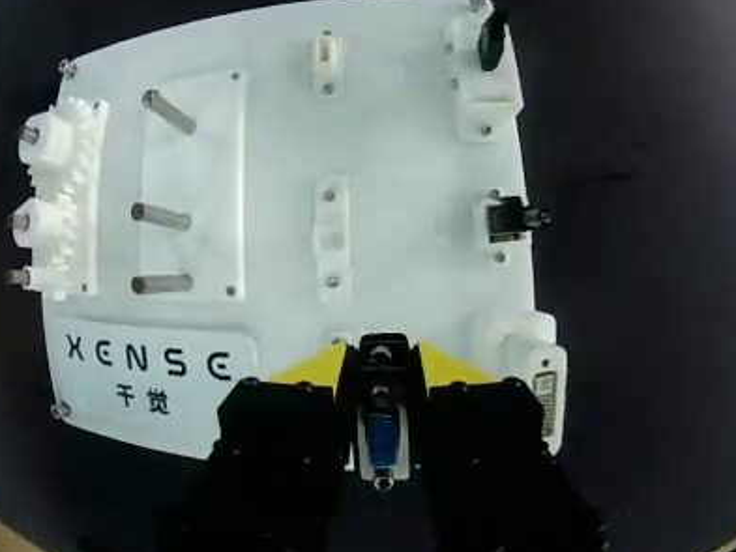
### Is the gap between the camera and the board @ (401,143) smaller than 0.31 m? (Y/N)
Y.

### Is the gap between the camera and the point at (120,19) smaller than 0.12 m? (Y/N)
N.

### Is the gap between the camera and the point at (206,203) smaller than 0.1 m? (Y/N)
N.

